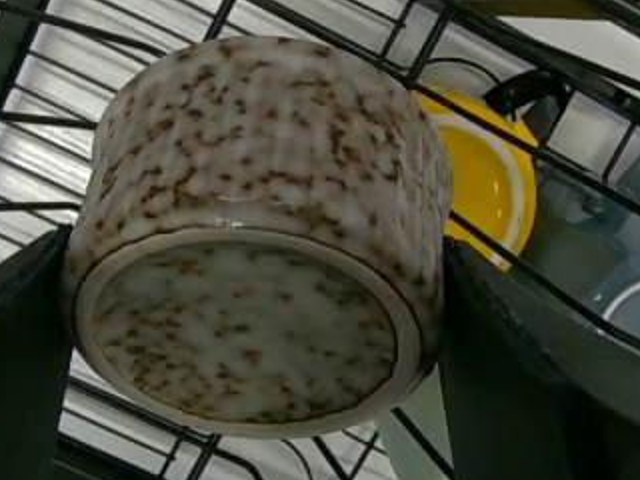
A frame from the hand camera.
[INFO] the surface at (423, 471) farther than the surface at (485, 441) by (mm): 212
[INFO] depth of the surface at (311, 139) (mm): 118
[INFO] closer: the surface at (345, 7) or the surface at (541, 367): surface at (541, 367)
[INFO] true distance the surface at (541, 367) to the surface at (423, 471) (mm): 246
